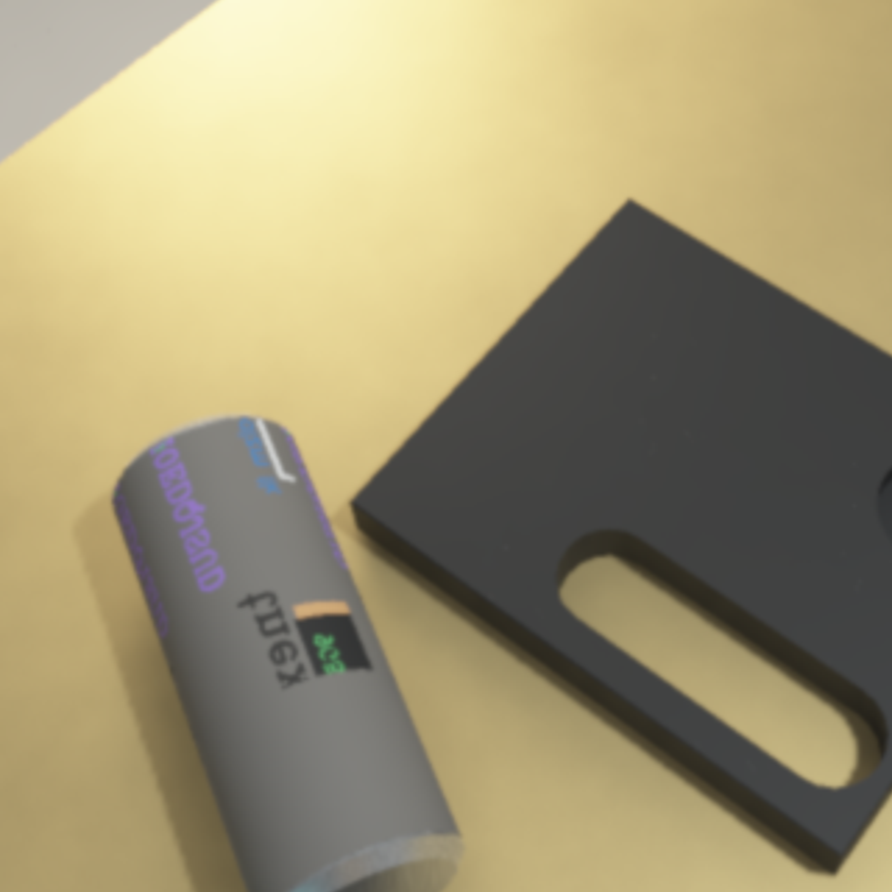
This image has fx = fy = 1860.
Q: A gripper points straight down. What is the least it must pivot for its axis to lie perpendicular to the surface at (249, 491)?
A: Around 21 deg
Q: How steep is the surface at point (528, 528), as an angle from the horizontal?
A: Around 0 deg
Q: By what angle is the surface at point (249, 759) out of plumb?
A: Around 57 deg
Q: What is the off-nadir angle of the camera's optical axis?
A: Around 29 deg
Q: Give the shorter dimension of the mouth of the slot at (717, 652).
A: Around 1.1 in
